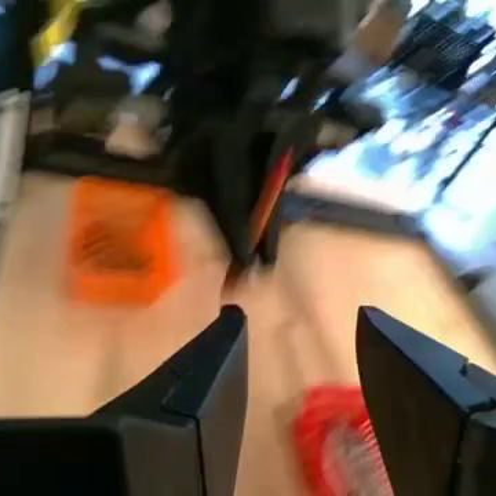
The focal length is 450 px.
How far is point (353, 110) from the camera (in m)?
0.252
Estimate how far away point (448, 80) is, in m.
2.442
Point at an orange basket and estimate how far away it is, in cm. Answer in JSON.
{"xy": [135, 204], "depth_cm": 56.2}
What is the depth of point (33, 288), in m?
0.467
